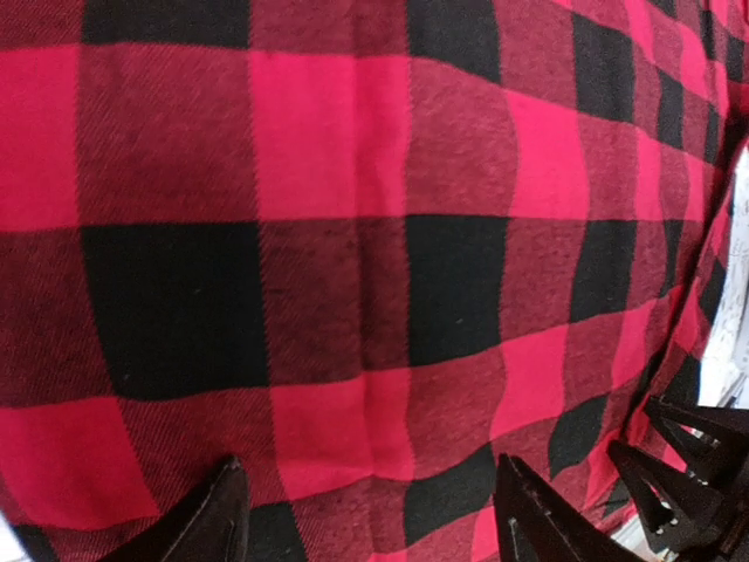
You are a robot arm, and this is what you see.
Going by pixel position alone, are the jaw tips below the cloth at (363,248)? Yes.
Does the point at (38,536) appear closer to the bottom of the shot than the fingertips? Yes.
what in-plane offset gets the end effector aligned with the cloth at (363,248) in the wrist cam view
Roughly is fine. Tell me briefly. Approximately 0 cm left and 5 cm up.
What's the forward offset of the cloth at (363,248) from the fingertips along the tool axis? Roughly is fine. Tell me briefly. 3 cm along the approach axis.
